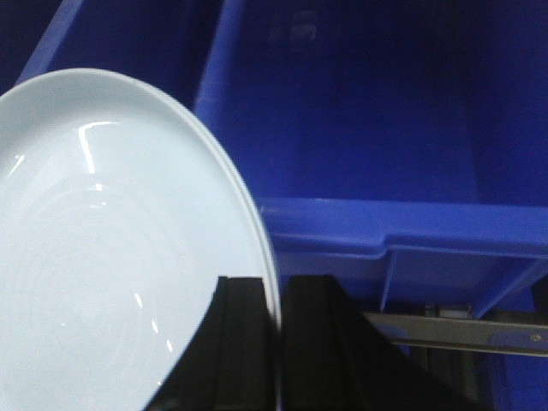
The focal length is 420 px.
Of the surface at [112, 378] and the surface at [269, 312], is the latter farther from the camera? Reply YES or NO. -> NO.
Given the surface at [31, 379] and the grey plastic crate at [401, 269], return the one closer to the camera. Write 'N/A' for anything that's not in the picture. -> N/A
